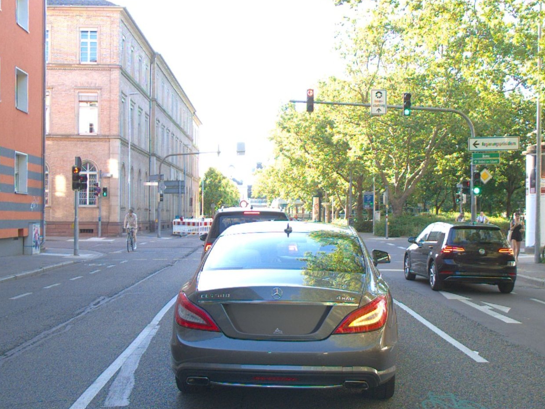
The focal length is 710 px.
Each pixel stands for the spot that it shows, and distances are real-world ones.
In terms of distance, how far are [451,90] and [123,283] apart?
110ft

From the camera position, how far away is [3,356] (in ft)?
26.3

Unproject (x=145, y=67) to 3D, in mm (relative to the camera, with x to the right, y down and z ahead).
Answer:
(-9626, -9858, 53793)

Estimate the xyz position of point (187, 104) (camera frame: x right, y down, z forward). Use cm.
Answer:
(-959, -1068, 7959)

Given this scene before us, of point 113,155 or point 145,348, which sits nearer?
point 145,348

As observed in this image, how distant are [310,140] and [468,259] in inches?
2264

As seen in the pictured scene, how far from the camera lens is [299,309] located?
513 cm

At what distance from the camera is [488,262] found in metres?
14.2

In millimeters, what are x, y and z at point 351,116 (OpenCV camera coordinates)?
(5658, -5975, 50540)

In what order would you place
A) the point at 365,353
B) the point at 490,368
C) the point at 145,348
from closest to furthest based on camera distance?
the point at 365,353 < the point at 490,368 < the point at 145,348

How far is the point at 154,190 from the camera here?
5661 centimetres

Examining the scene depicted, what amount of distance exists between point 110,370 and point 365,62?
4484 centimetres

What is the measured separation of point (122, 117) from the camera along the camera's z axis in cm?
4534

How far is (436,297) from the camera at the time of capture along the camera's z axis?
13.6 m

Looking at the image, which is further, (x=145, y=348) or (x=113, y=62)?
(x=113, y=62)

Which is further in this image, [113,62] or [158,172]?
[158,172]

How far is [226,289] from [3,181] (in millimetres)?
19767

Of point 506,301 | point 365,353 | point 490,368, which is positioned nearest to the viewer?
point 365,353

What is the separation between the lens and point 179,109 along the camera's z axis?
240 feet

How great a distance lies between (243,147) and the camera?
48.0m

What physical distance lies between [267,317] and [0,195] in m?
19.7

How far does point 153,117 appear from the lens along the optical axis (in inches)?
2233

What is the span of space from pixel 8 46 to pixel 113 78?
68.7ft
